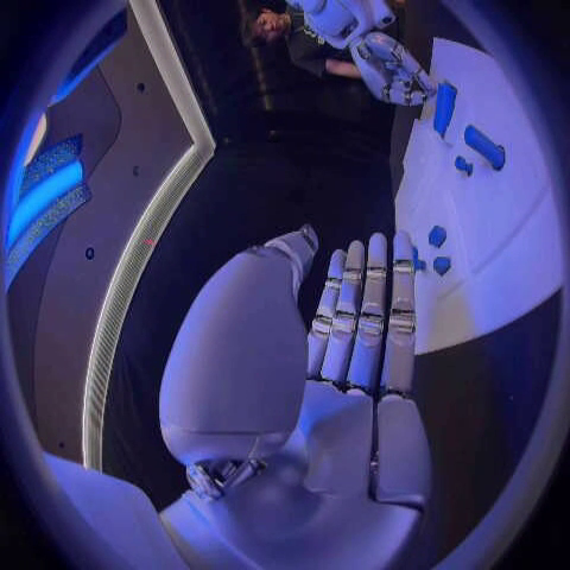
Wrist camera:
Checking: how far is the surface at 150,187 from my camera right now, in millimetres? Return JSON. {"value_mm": 1023}
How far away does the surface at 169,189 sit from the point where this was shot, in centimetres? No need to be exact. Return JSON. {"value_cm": 115}
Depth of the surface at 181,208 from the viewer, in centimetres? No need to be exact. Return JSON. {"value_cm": 122}
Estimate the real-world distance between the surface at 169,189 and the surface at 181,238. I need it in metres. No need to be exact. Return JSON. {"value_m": 0.50}
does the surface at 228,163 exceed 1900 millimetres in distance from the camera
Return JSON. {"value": false}
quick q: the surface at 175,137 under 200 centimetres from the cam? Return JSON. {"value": true}
